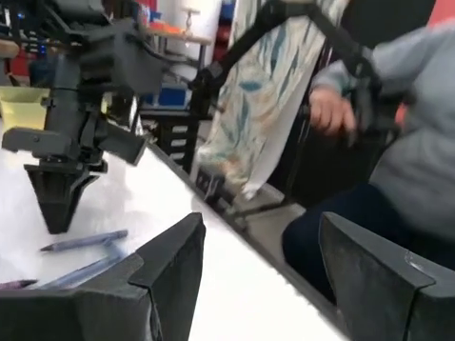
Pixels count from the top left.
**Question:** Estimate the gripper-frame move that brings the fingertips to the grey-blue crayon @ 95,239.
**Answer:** The gripper should go 6.6 inches to the left, 5.2 inches down and 8.1 inches forward.

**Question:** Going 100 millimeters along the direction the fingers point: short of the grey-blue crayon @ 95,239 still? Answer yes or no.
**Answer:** yes

